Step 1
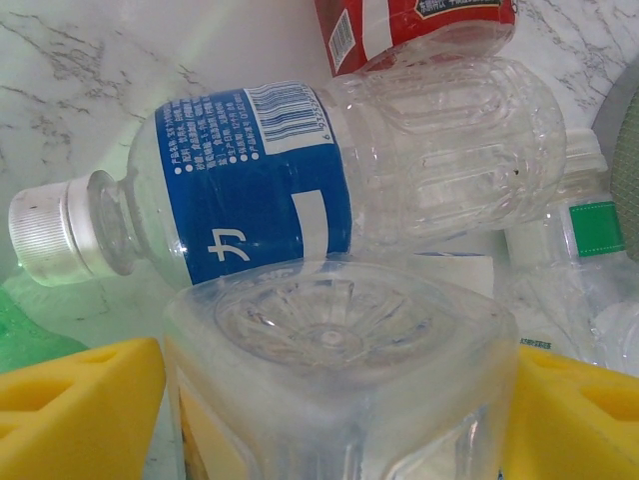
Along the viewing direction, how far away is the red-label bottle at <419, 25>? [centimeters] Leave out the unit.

11.3

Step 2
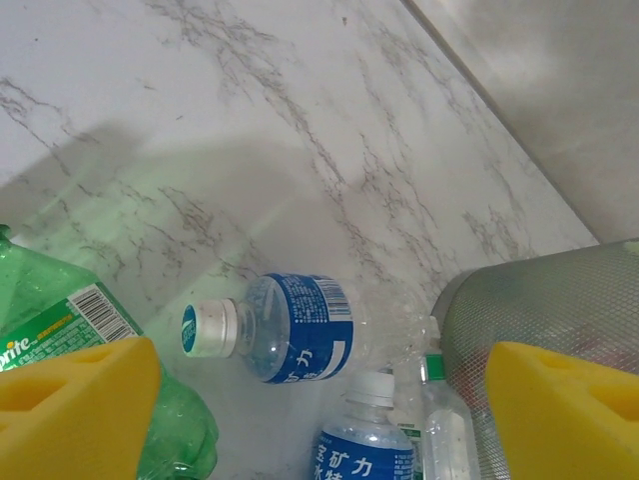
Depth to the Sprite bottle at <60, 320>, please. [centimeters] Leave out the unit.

15.3

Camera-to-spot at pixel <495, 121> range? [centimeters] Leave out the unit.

49.6

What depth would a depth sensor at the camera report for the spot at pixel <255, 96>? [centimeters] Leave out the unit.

29.2

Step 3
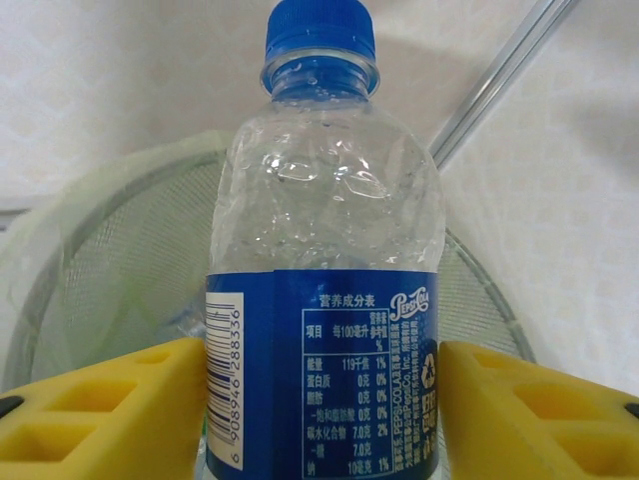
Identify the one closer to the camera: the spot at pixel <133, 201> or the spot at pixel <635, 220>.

spot at pixel <133, 201>

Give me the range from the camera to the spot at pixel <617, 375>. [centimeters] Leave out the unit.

55.0

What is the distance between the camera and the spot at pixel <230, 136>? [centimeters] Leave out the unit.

24.5

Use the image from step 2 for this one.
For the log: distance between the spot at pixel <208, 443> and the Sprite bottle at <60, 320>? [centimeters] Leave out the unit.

8.6

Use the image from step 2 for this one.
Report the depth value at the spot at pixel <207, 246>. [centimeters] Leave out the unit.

25.2

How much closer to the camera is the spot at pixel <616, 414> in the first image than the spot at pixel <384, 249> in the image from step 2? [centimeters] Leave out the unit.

27.4

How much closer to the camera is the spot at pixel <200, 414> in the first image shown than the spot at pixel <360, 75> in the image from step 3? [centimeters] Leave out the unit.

3.2

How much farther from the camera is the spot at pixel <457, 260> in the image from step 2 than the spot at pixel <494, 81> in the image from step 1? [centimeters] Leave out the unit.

28.2

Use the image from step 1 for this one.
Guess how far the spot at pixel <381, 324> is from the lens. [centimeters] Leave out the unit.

8.1

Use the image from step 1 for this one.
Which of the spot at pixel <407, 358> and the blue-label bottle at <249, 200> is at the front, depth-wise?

spot at pixel <407, 358>

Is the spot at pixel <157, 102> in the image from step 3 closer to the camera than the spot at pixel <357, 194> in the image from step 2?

No.

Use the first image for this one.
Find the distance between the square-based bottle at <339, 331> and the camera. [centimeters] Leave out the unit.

7.9

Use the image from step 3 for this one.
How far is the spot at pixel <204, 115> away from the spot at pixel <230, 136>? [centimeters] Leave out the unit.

25.5

